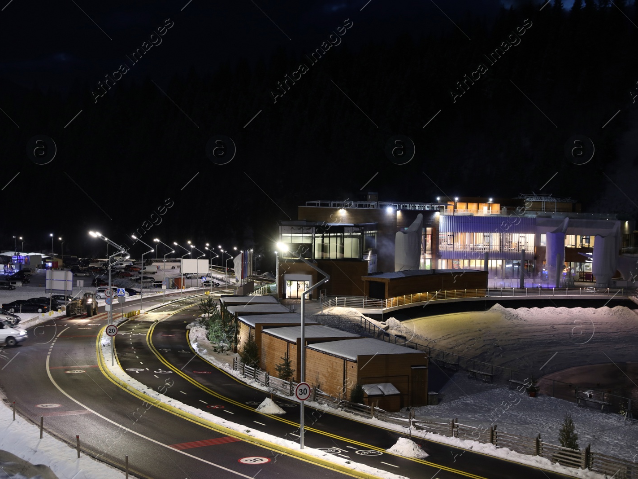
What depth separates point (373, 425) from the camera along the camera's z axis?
2488 centimetres

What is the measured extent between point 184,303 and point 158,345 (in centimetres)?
2773

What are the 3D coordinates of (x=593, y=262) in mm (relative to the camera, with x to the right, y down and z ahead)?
(32498, 2716, 74152)

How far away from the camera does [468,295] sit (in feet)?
211

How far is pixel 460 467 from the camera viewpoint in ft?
65.2

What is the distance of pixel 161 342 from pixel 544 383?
1018 inches

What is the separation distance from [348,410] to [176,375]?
1068 cm

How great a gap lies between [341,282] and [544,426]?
35.8 m

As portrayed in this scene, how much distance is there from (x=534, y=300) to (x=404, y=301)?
17.7 metres

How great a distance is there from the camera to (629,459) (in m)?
23.3

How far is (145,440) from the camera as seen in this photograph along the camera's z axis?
21.5m

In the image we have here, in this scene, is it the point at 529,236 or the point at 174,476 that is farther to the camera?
the point at 529,236

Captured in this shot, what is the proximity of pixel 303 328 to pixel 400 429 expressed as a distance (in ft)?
19.6

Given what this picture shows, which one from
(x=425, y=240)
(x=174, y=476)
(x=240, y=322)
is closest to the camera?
(x=174, y=476)

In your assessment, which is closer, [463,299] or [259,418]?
[259,418]

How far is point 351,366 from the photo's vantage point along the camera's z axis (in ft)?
91.9

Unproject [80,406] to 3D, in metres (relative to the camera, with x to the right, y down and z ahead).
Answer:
(-9.90, 6.92, 25.74)

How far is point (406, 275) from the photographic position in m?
59.2

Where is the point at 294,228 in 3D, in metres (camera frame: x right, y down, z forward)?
(-2.59, -1.12, 65.22)

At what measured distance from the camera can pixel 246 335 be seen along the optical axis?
126ft

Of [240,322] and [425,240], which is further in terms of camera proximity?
[425,240]

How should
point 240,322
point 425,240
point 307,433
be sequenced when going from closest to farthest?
point 307,433
point 240,322
point 425,240

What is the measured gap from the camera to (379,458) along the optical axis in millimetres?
20561
